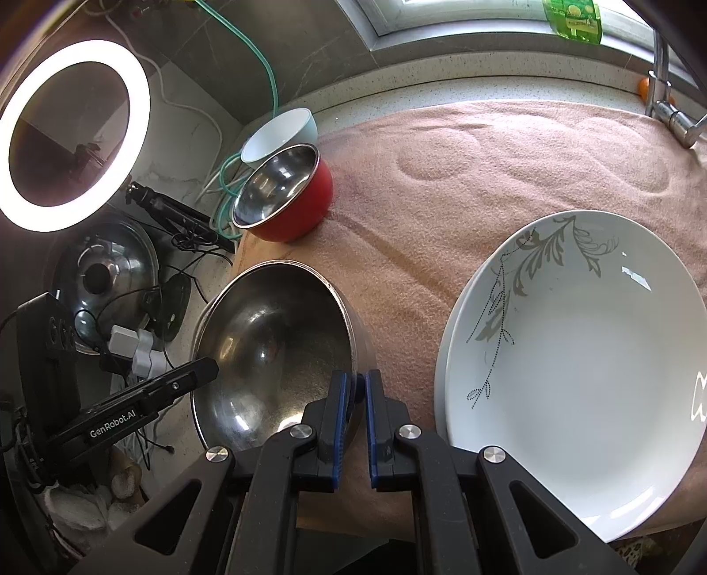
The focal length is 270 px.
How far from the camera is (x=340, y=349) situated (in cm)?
16.3

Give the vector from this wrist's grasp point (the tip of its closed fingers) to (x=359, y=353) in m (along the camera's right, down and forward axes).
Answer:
(0.001, -0.014, 0.002)

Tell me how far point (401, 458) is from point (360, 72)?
54.4cm

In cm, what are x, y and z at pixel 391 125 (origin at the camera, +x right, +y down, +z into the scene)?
(4.5, -22.2, 27.8)

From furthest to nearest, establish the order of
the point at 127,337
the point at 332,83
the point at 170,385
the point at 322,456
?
the point at 332,83 > the point at 127,337 > the point at 170,385 > the point at 322,456

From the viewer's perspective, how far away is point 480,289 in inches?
4.93

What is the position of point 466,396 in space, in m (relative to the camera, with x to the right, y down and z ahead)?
(0.054, 0.043, 0.119)

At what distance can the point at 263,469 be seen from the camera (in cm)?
6.1

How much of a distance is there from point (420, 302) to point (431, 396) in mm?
67

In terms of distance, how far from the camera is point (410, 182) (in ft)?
0.76

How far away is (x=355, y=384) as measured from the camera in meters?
0.12

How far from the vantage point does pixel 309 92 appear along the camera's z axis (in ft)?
1.35

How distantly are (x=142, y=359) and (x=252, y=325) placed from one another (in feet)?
1.13

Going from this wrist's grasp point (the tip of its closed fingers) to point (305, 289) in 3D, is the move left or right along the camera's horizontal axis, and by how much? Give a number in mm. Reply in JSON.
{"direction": "left", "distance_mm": 33}

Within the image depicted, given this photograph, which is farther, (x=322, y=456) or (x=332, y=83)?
(x=332, y=83)

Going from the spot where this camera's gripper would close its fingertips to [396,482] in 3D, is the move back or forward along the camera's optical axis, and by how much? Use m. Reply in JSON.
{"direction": "back", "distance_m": 0.063}

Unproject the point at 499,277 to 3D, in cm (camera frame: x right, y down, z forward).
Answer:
(7.5, -1.6, 12.8)

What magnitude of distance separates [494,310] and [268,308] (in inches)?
5.98

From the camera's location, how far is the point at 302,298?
0.18 meters

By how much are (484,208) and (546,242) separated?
7.9cm

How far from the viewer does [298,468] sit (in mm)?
68

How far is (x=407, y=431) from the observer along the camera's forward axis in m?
0.08

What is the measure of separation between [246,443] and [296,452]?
0.434ft

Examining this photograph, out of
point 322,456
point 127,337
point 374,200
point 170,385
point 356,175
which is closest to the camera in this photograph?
point 322,456

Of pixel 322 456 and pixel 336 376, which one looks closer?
pixel 322 456

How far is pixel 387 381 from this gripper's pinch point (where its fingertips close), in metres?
0.06

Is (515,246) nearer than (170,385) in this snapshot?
Yes
